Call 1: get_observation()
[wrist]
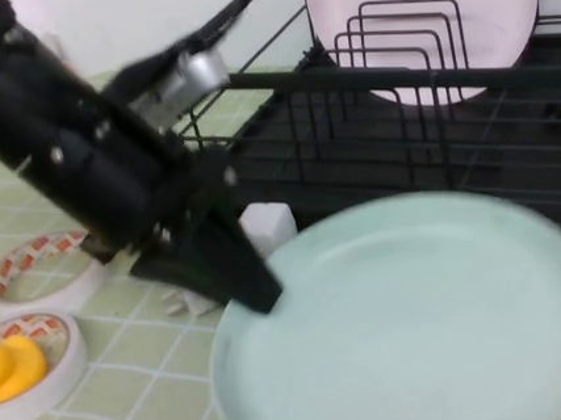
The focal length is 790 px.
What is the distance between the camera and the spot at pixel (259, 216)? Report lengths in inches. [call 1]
22.1 inches
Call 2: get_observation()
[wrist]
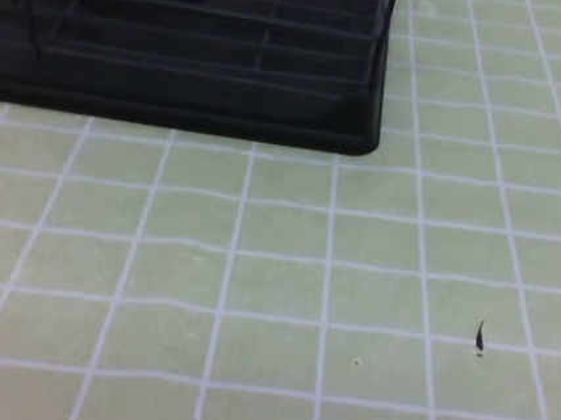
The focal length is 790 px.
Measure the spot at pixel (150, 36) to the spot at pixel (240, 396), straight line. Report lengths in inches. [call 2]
9.6 inches
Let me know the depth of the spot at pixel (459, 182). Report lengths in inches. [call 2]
18.6 inches
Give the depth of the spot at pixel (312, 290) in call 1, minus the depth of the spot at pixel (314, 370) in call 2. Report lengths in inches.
5.6 inches
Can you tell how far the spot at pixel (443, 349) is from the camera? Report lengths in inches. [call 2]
14.7 inches
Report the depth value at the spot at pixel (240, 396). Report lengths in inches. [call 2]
13.6 inches
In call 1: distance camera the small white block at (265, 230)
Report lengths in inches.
21.6 inches
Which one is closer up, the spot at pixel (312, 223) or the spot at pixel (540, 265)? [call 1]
The spot at pixel (540, 265)
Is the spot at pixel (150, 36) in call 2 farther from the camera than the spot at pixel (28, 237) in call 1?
No
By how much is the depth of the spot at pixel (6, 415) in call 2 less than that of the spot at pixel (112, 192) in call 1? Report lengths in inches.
2.0 inches
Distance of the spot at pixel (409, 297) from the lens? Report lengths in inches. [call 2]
15.7 inches
